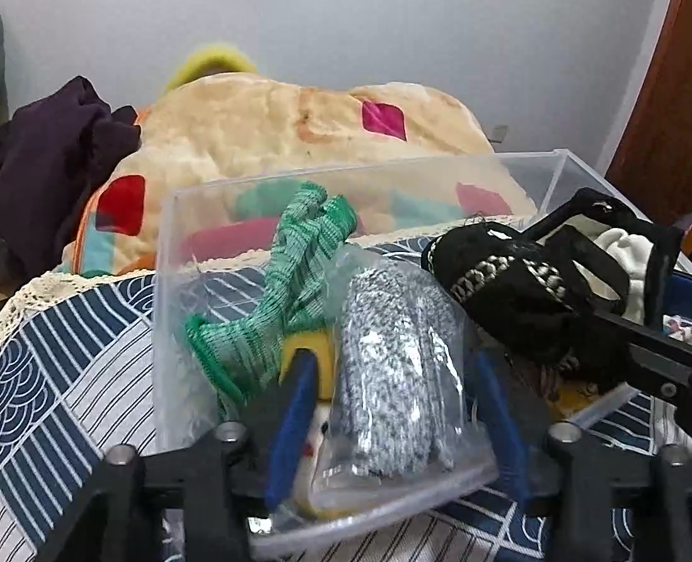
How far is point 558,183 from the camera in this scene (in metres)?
0.24

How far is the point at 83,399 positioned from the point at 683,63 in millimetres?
2443

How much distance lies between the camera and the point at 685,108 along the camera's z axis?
1.26 meters

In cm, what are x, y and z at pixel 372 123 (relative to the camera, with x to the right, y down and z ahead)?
(4.1, -27.4, 63.6)

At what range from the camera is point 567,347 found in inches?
4.34

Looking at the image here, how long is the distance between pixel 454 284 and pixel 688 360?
85mm

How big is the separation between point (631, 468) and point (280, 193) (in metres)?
0.18

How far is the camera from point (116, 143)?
0.50m

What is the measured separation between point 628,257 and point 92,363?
278 mm

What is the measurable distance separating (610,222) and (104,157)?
623 mm

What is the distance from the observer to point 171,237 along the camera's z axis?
154mm

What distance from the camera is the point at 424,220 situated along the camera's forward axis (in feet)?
0.79

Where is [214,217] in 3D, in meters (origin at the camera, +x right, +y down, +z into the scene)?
(-0.068, -0.032, 0.189)

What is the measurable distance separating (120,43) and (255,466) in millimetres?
1517

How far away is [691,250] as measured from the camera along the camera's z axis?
3.067ft

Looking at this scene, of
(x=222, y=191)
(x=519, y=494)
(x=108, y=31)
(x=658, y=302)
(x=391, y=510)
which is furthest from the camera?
(x=108, y=31)

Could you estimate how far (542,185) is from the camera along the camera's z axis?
0.811ft

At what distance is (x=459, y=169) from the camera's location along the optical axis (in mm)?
219

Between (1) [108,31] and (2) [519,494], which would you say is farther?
(1) [108,31]

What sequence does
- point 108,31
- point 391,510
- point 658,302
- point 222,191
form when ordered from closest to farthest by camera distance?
point 391,510
point 658,302
point 222,191
point 108,31

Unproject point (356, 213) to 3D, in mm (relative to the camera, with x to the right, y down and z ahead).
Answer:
(5, -35, 201)

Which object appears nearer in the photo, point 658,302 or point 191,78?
point 658,302

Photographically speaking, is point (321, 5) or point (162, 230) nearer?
point (162, 230)
